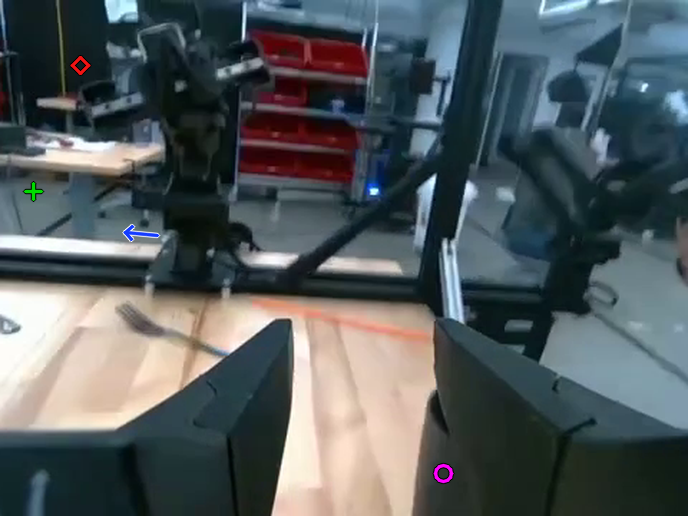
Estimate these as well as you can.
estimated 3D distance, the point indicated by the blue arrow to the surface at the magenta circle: 3.29 m
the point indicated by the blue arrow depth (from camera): 3.13 m
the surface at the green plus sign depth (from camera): 3.38 m
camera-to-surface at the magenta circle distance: 0.26 m
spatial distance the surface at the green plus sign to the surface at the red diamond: 1.66 m
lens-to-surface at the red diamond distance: 4.33 m
